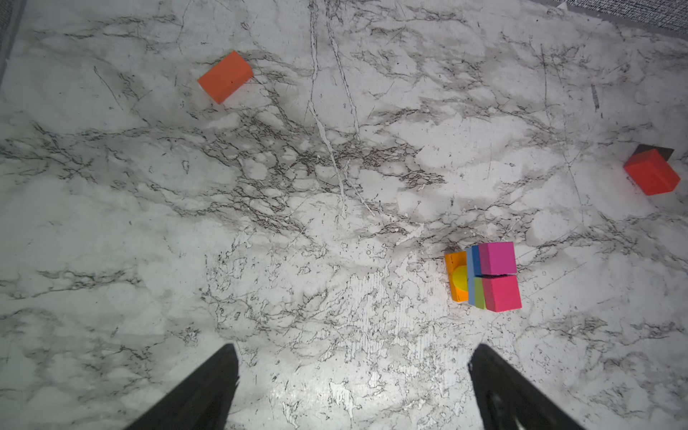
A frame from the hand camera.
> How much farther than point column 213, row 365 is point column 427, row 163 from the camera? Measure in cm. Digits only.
26.4
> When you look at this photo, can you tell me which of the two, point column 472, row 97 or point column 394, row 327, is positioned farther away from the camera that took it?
point column 472, row 97
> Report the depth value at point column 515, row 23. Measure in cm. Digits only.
39.9
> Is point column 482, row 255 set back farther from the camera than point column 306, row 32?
No
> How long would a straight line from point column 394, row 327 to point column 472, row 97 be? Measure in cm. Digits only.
33.5
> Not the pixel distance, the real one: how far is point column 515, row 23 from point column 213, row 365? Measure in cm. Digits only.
56.8
